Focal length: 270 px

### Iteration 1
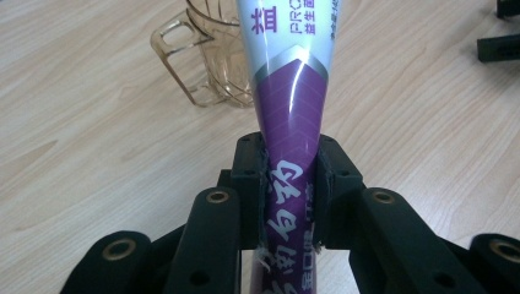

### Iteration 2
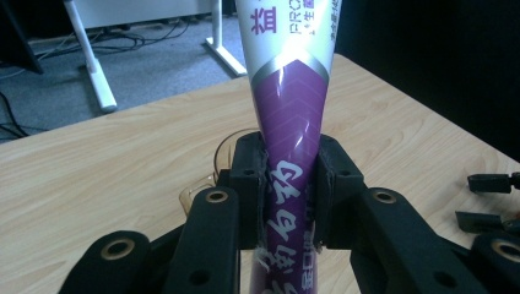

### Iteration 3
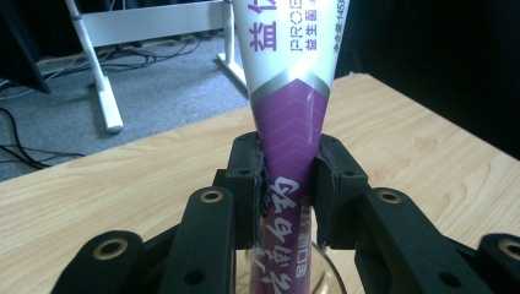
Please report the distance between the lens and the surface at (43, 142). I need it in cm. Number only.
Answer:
116.6
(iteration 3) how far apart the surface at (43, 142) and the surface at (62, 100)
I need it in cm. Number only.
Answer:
32.5
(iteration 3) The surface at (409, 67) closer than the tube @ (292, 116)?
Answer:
No
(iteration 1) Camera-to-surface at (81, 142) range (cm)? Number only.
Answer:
23.2
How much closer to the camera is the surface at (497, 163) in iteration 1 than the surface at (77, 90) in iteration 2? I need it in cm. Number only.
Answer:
115.0
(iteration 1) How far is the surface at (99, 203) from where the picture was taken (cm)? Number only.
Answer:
21.2
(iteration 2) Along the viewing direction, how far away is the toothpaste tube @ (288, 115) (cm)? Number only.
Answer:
7.7
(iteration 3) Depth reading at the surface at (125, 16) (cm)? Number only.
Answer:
130.5
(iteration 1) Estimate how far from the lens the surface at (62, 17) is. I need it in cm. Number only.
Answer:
28.5
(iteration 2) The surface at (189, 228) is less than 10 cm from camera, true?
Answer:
Yes
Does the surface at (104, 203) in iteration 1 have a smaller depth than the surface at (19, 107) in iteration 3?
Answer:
Yes
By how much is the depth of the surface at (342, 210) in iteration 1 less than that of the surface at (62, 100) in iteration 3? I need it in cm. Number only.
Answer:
131.0
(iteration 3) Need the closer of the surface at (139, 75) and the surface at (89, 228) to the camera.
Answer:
surface at (89, 228)
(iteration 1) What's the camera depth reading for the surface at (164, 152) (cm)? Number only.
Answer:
23.0
